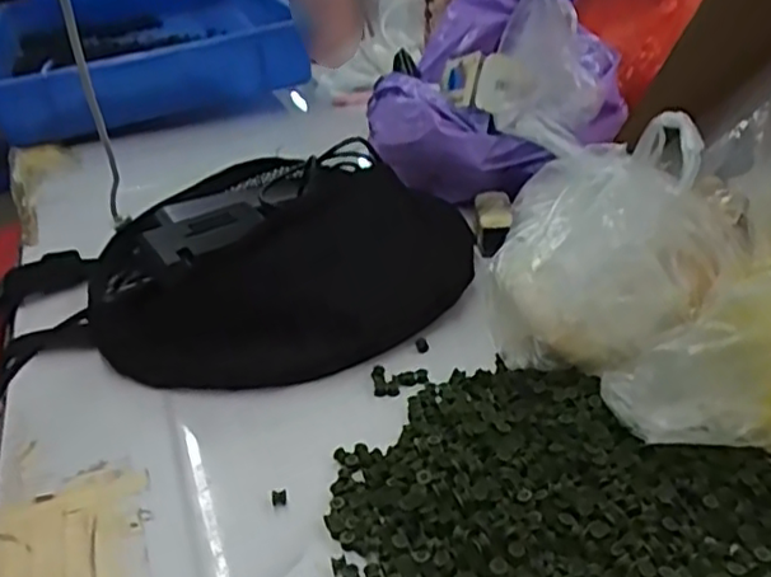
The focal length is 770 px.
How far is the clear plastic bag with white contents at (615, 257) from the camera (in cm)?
43.9
